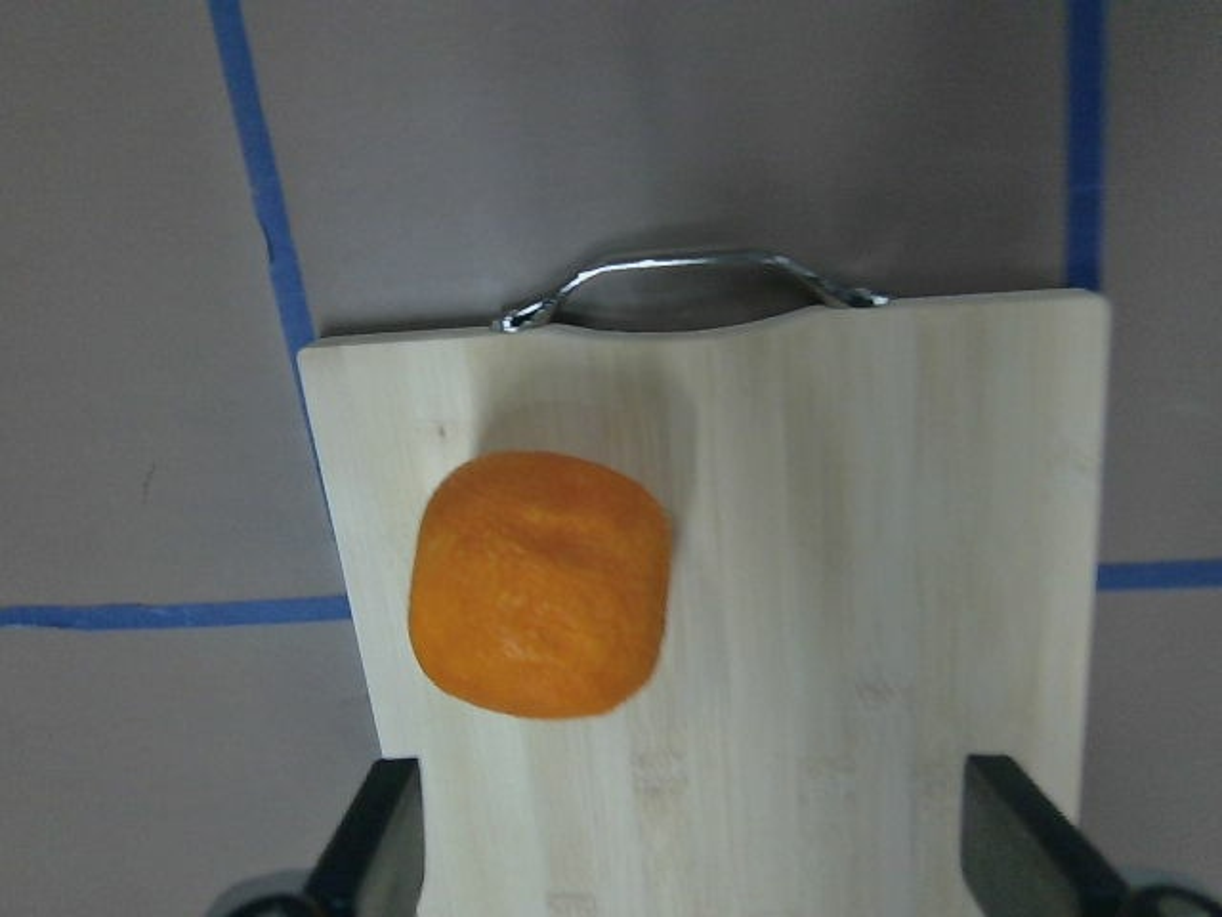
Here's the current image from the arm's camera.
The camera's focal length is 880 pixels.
the orange at (541, 583) width across: 2.6 inches.
the orange at (541, 583) depth estimate: 8.4 inches.
